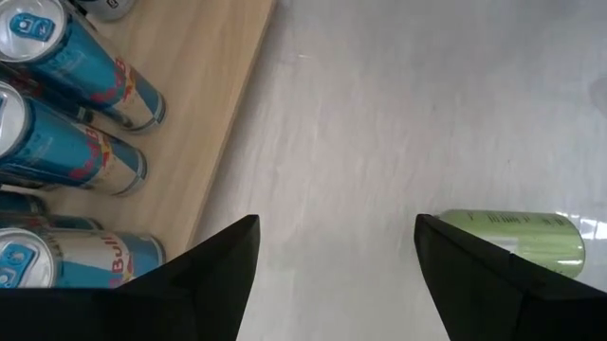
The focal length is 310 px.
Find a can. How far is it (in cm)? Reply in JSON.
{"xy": [55, 151], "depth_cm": 19.0}
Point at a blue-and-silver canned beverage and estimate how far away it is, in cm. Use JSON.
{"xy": [51, 43], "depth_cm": 18.0}
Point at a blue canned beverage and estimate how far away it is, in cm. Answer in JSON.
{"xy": [22, 203], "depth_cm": 27.3}
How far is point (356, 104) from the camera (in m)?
0.361
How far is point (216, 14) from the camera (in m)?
0.333
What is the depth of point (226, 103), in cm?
31.4
